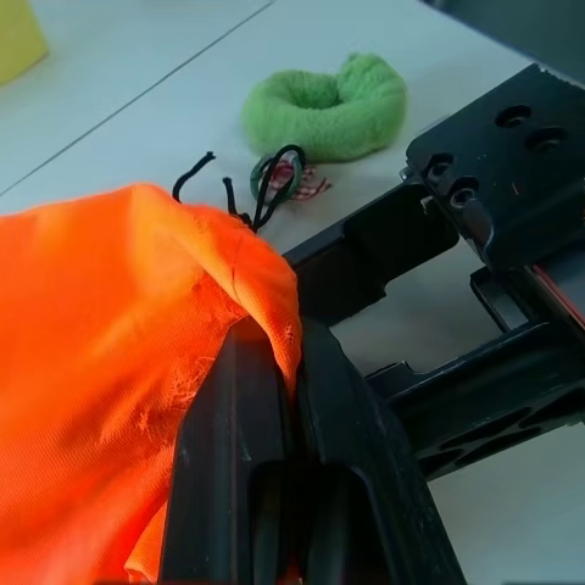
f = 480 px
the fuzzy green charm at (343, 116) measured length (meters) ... 0.072
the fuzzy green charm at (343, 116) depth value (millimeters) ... 205
